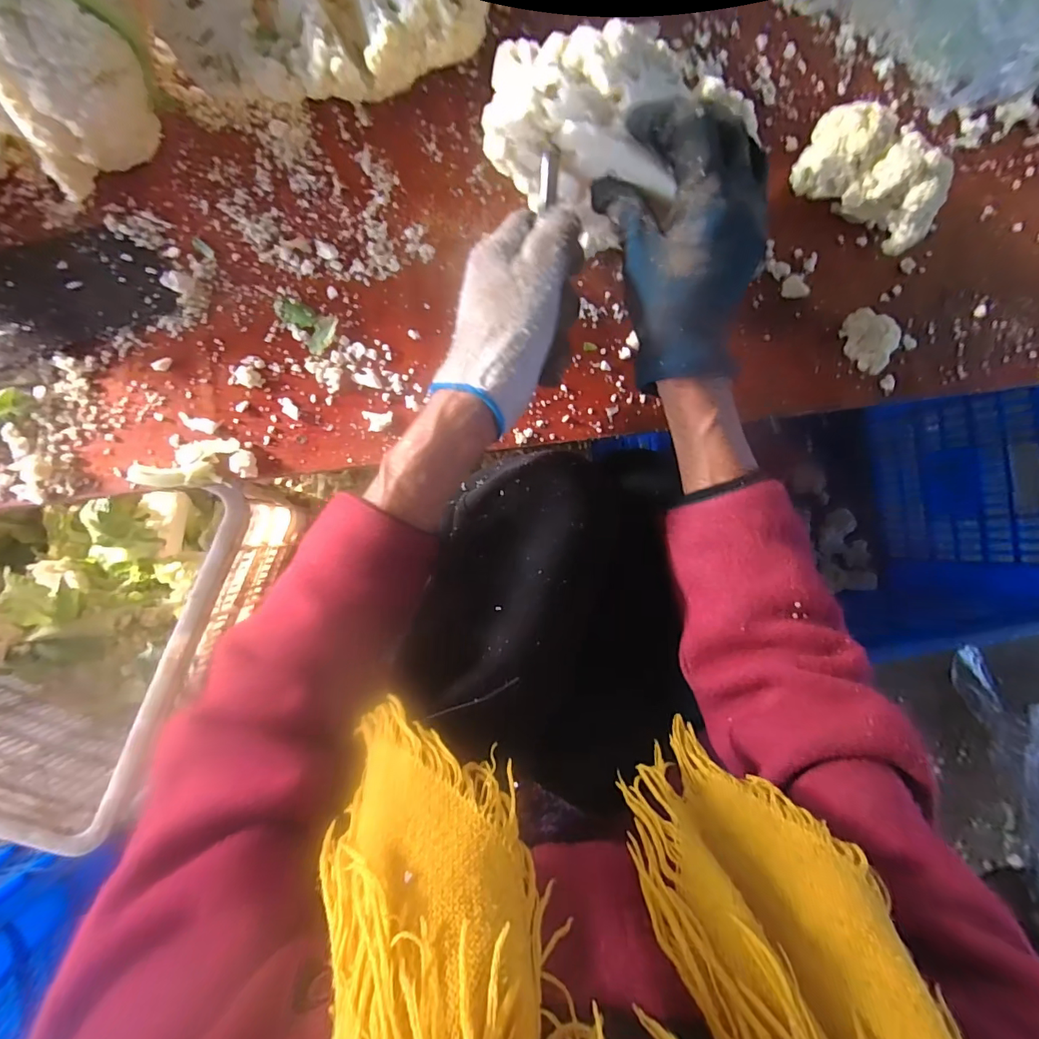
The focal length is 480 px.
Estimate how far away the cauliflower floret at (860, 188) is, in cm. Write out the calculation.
Opposite edges: (811, 131), (937, 214)
Physical span: about 12.4 cm
Span in the image = sqrt((937 - 811)^2 + (214 - 131)^2) = 151 px
Distance = focal length * physical span / span in the image = 480 * 12.4 / 151 = 39.4 cm
